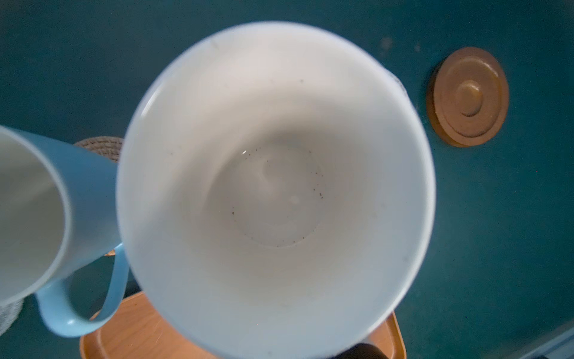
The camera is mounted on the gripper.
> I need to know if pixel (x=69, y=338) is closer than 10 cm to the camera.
No.
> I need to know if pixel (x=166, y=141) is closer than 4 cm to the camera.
No.
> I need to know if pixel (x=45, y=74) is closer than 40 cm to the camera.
Yes.
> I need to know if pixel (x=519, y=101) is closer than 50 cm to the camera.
Yes.
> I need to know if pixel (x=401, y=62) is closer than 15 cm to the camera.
No.
